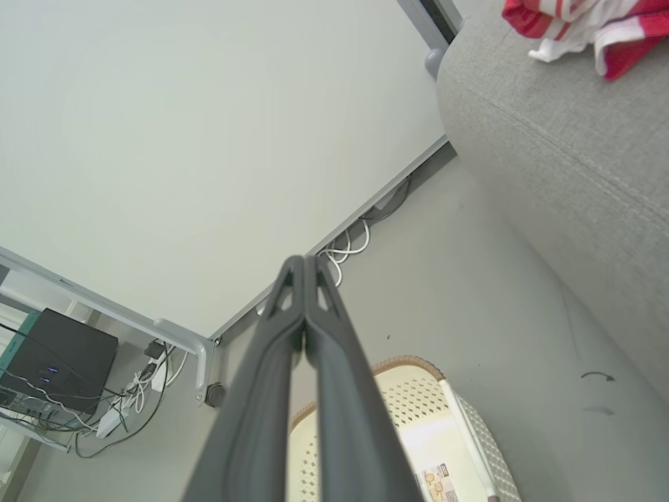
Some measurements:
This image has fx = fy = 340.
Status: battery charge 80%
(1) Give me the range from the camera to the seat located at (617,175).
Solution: Relative to the camera, the seat located at (617,175) sits at a depth of 194 millimeters.
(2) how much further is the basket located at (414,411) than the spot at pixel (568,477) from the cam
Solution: From the camera, the basket located at (414,411) is more distant than the spot at pixel (568,477) by 115 millimeters.
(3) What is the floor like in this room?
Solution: The floor is smooth, plain and grey.
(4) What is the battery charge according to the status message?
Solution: 80%
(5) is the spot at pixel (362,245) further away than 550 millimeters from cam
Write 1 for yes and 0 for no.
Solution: 1
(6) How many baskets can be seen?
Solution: There is one basket.
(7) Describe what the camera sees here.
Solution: The view is tilted, with the gripper's two dark grey fingers pointing into the scene above a cream-coloured basket on the floor. A grey upholstered piece of furniture with red and white cloth on it is on the right, and a large white board fills much of the upper left. At the lower left there is a dark box-shaped device with a tangle of cables beside it.
